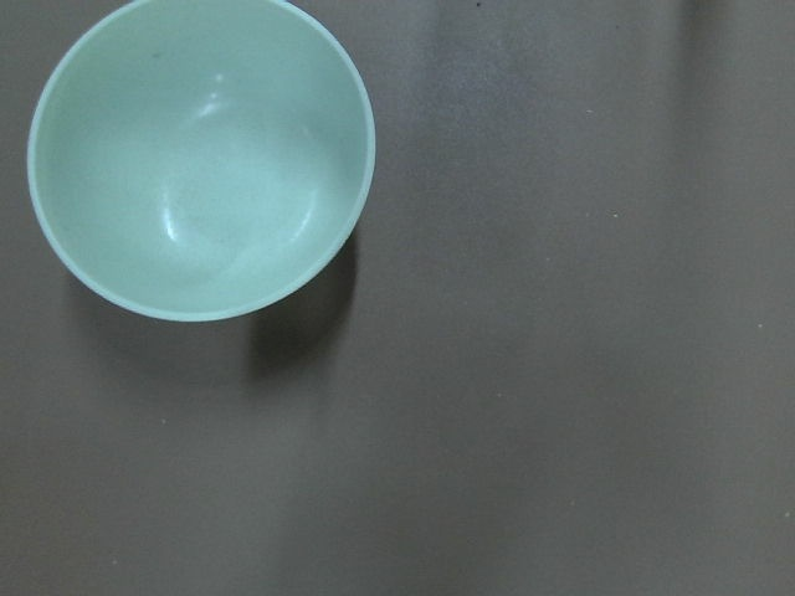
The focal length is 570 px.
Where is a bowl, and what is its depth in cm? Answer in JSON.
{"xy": [203, 143], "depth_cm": 27.4}
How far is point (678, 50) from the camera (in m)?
0.282
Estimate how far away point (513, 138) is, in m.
0.278
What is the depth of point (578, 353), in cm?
26.4
